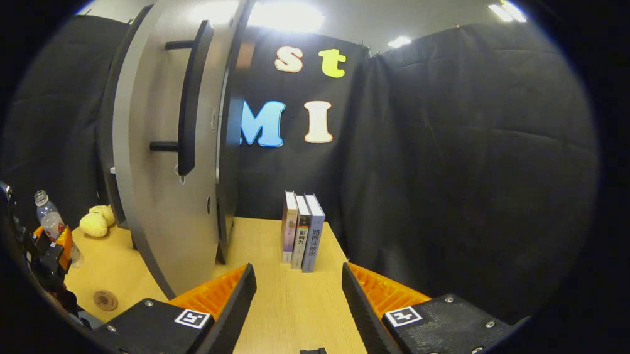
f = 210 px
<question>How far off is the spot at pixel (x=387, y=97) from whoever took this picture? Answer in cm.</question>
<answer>about 93.0 centimetres</answer>
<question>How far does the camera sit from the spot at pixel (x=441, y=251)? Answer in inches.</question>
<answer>about 24.8 inches</answer>
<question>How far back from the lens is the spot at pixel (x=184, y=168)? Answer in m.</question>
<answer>about 0.121 metres</answer>
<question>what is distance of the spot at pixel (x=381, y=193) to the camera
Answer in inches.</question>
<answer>about 36.1 inches</answer>
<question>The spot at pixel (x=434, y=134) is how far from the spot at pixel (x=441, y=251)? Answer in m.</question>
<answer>about 0.528 metres</answer>
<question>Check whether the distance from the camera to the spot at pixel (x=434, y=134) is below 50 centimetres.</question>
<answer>nope</answer>
